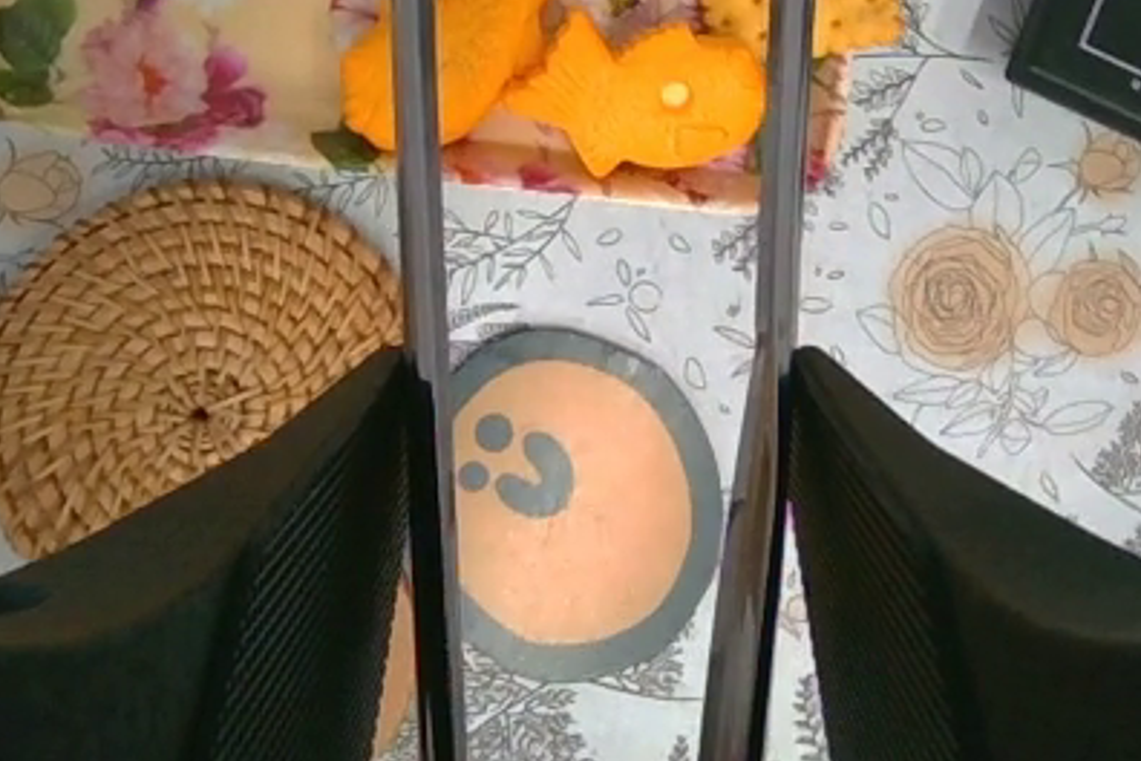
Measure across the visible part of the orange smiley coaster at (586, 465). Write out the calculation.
Actual span ≈ 8.9 cm
Edge pixels: (582, 336), (594, 676)
Span in pixels = √((594 − 582)² + (676 − 336)²) = 340 px
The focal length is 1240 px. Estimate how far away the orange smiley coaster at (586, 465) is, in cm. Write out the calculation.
Distance from the camera = focal length × actual span ÷ span in pixels = 1240 × 8.9 ÷ 340 = 32.5 cm
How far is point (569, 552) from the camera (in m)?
0.316
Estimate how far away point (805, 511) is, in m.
0.124
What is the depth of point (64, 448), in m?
0.284
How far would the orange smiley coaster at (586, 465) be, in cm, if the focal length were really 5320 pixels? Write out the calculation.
Distance from the camera = focal length × actual span ÷ span in pixels = 5320 × 8.9 ÷ 340 = 139.3 cm
